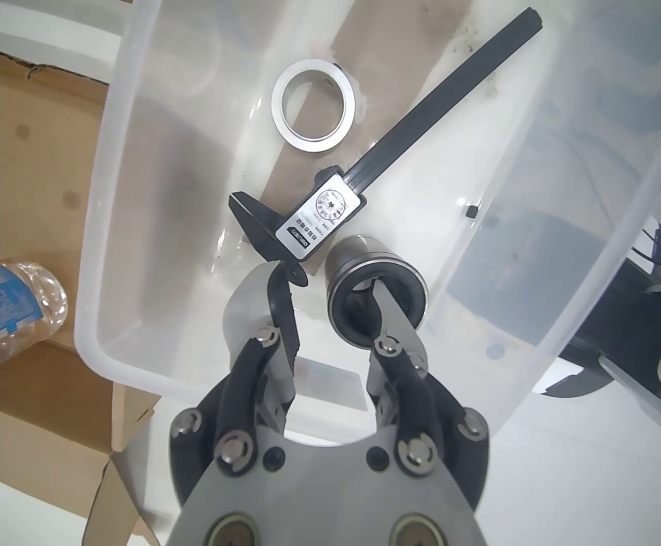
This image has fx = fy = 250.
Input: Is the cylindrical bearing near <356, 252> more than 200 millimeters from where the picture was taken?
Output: No.
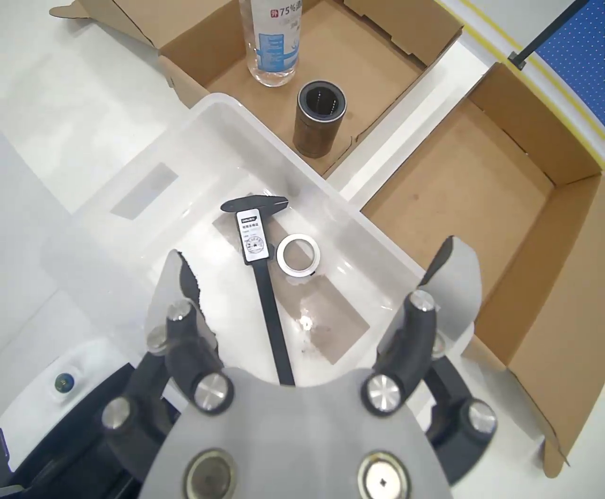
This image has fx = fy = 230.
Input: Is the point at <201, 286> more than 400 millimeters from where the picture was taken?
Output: No.
